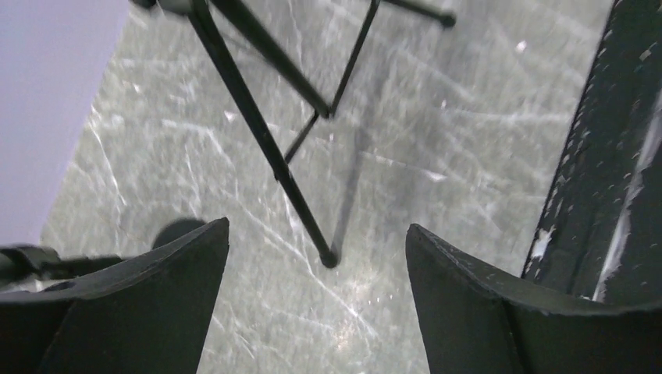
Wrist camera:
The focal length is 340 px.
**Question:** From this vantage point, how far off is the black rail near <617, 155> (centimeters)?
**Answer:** The camera is 33.8 cm from the black rail near <617, 155>.

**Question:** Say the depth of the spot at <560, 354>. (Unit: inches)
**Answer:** Close to 2.2 in.

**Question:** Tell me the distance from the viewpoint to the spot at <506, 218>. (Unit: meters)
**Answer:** It's roughly 0.363 m from the lens.

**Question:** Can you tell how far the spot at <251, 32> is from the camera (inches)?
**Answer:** 10.1 in or so.

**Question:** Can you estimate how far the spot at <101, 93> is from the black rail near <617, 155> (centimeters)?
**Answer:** About 74.7 cm, straight-line.

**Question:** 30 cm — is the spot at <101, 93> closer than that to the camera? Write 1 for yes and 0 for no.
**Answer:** 0

